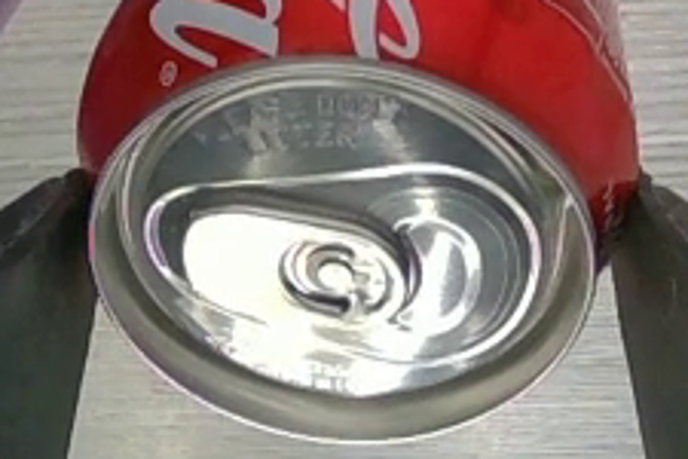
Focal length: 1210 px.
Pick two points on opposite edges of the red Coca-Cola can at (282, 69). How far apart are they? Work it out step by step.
True size: about 5.9 cm
Edge pixels: (87, 89), (617, 36)
Apparent size = sqrt((617 - 87)^2 + (89 - 36)^2) = 533 px
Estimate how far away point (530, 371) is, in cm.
13.4
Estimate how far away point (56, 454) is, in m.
0.129
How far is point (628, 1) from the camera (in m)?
0.237
